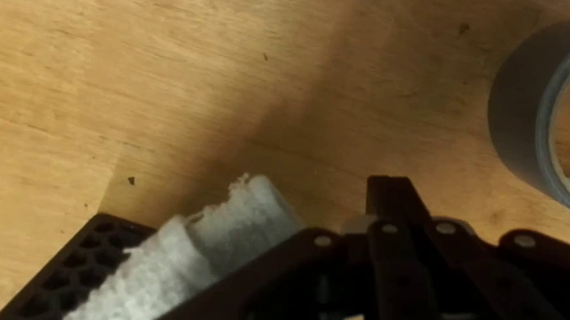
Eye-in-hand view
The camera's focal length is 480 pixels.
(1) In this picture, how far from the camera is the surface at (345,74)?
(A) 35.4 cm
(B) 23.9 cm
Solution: B
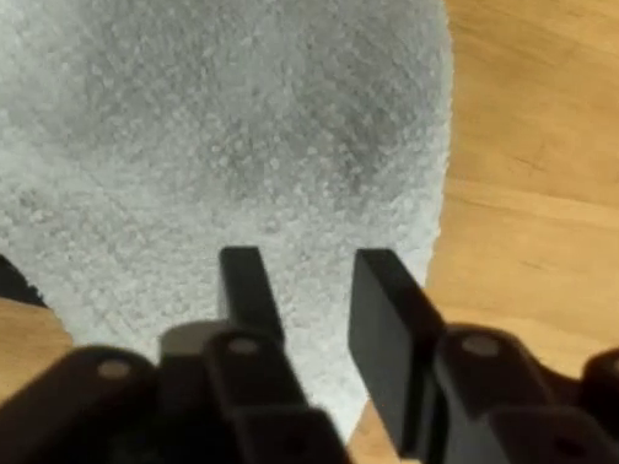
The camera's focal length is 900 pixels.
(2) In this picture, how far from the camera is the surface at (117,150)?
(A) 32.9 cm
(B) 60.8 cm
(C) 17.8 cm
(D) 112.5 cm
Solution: C
